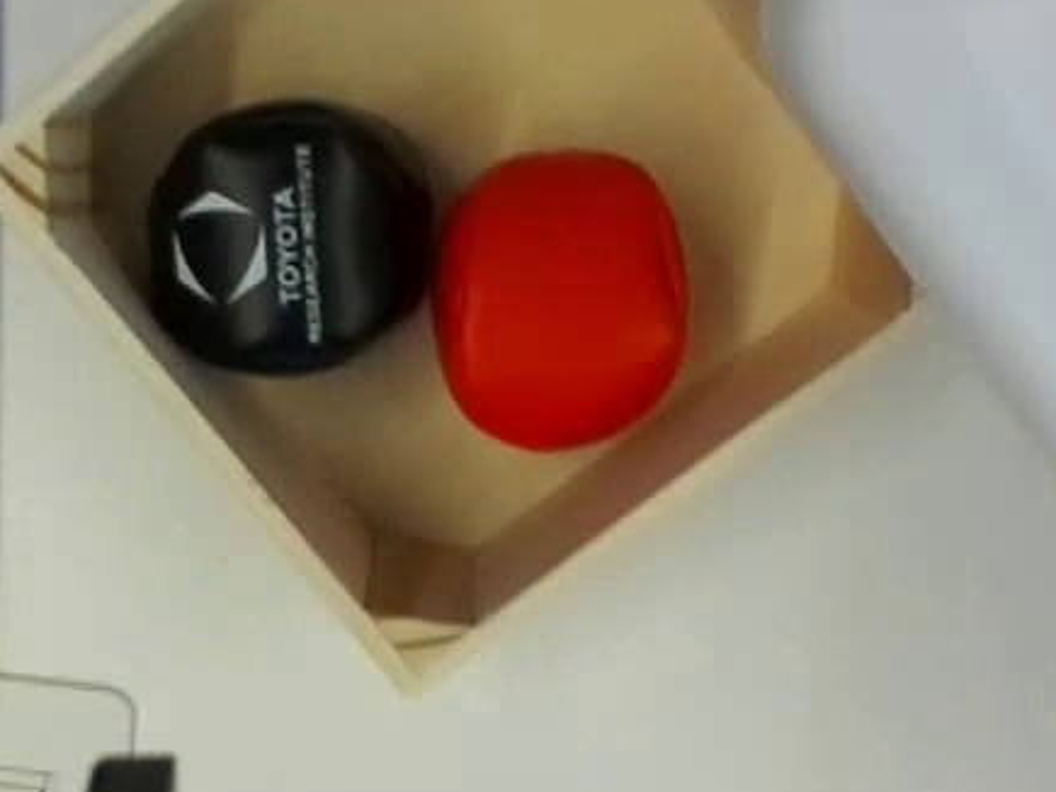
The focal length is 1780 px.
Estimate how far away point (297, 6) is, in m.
0.36
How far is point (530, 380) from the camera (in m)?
0.33
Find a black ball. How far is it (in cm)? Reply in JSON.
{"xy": [285, 239], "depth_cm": 31.6}
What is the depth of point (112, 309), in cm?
31.9
